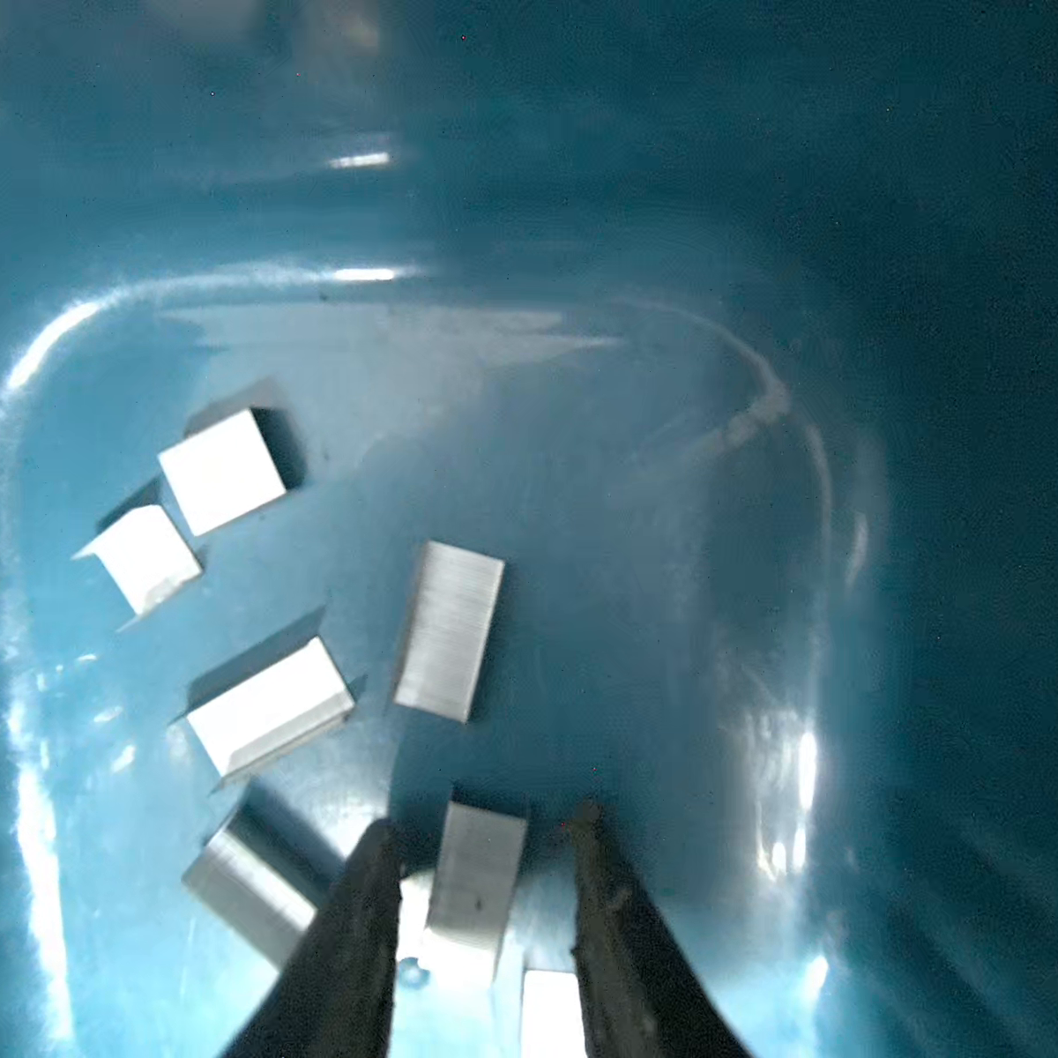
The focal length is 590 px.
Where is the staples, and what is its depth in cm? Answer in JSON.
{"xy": [450, 631], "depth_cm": 9.4}
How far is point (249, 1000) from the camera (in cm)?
10.8
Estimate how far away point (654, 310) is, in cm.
8.5
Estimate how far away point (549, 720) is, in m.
0.095
